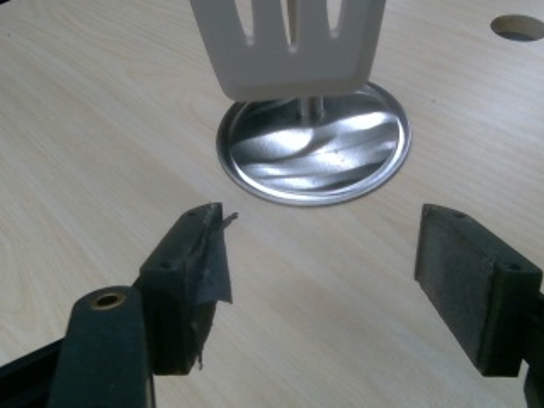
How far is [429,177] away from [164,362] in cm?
22.3

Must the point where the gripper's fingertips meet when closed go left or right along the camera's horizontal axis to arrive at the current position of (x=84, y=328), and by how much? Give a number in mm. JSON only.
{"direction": "left", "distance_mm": 43}

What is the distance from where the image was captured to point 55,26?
439 mm

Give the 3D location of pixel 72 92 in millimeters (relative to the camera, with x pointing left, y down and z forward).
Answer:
(189, -106, 356)

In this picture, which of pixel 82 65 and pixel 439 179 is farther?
pixel 82 65

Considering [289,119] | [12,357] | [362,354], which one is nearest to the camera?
[362,354]

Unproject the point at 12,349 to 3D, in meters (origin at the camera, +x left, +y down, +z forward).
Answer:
(0.147, 0.082, 0.213)

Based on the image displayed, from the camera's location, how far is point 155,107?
1.072 feet

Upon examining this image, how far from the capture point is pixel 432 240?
0.092 metres

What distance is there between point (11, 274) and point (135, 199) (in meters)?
0.089

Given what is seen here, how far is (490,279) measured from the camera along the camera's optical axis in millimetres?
69

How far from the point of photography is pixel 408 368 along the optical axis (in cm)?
18.1

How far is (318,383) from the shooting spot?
7.18 inches

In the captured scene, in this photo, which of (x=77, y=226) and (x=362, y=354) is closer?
(x=362, y=354)

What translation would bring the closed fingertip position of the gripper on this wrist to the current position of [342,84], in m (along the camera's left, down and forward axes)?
(-0.017, -0.061, 0.047)

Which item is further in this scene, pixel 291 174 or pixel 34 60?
pixel 34 60

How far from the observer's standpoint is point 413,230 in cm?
22.6

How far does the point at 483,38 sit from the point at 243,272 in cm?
31.1

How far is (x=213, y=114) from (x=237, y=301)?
0.166 metres

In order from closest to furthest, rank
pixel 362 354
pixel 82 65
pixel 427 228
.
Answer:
pixel 427 228 < pixel 362 354 < pixel 82 65

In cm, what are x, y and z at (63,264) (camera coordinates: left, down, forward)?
(13.5, 3.9, 24.3)

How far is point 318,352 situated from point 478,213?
0.436ft

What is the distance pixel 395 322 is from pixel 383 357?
0.020 metres

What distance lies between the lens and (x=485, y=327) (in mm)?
71

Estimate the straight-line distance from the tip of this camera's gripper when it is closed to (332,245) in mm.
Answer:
118

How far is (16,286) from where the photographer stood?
0.237m

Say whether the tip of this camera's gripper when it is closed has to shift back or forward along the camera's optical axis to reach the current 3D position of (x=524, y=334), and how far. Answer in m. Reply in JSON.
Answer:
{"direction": "back", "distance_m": 0.044}
